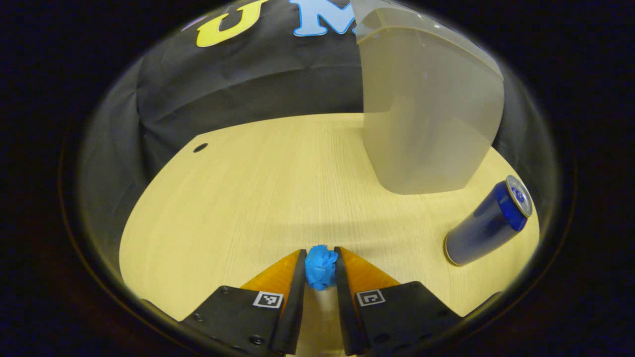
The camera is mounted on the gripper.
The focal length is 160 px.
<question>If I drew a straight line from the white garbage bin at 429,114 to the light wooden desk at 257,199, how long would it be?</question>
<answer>25 cm.</answer>
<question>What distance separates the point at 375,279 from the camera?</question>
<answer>8 cm.</answer>
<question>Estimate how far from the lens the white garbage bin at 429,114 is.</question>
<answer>10 cm.</answer>
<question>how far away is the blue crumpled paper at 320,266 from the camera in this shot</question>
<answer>11 cm.</answer>
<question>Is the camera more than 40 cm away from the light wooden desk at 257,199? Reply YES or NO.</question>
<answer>NO.</answer>
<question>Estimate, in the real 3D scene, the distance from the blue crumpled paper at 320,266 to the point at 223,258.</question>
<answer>13 cm.</answer>
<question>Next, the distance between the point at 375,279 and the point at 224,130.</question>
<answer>63 cm.</answer>
